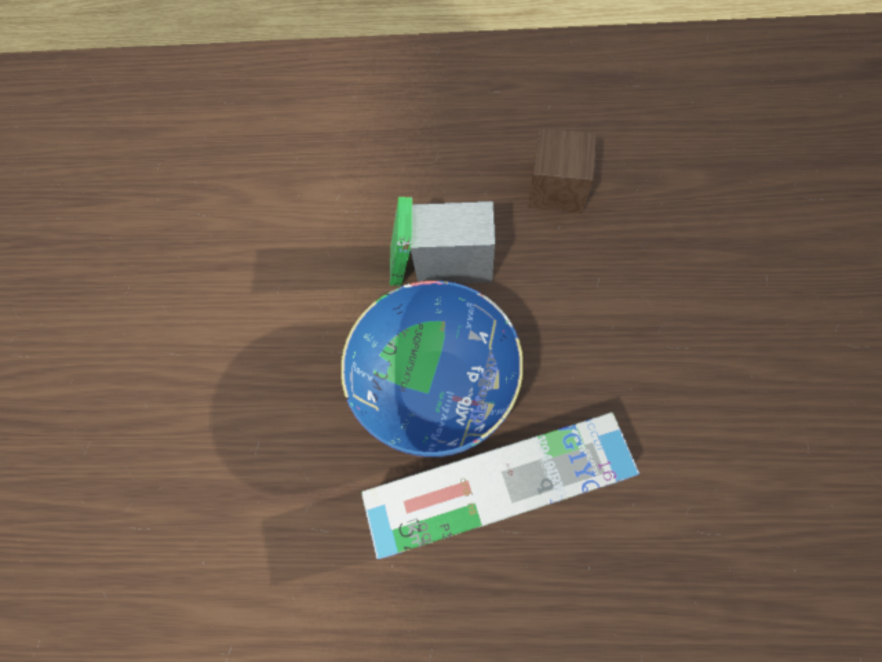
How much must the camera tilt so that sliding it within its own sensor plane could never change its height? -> About 22 degrees
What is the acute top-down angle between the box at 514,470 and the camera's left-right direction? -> About 17 degrees
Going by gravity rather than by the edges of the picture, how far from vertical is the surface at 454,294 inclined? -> About 7 degrees
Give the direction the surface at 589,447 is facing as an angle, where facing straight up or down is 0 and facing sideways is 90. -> About 0 degrees
